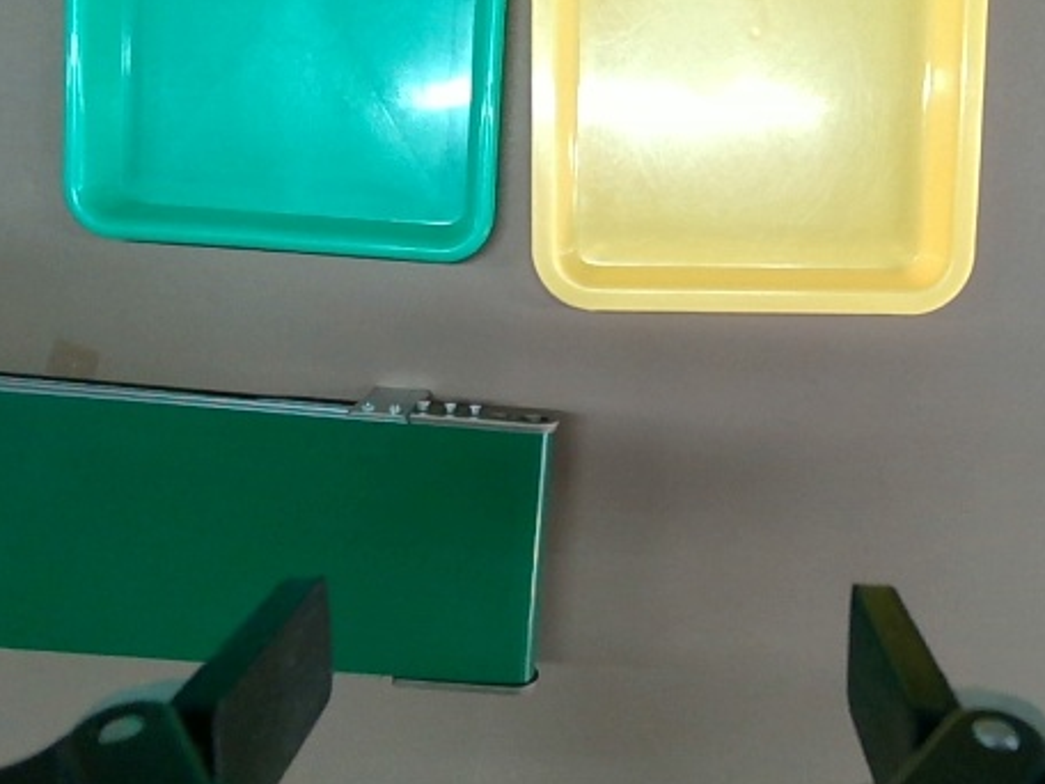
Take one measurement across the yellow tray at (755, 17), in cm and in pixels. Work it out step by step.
Physical span ≈ 26.5 cm
Edges: (531, 20), (985, 23)
Span in pixels = √((985 - 531)² + (23 - 20)²) = 454 px
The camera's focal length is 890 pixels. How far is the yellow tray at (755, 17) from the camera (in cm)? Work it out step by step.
Distance from the camera = focal length · physical span / span in pixels = 890 · 26.5 / 454 = 51.9 cm
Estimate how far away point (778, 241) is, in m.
0.56
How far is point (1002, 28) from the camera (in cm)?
54.6
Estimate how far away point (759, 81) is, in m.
0.54
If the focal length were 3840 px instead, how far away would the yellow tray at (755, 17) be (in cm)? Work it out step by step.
Distance from the camera = focal length · physical span / span in pixels = 3840 · 26.5 / 454 = 224.1 cm
